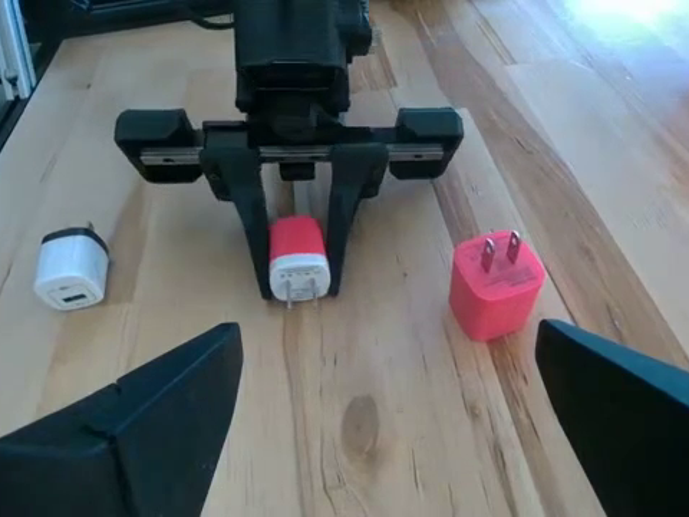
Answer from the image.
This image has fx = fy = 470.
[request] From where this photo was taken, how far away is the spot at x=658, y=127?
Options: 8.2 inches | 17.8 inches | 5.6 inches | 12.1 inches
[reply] 12.1 inches
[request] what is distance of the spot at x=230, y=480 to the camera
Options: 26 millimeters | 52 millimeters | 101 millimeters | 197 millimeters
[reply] 197 millimeters
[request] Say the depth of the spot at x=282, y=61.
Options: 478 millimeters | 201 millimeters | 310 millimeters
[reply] 201 millimeters
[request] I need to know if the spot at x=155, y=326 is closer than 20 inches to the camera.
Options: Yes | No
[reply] Yes
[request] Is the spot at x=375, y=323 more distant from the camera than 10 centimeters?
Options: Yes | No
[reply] Yes
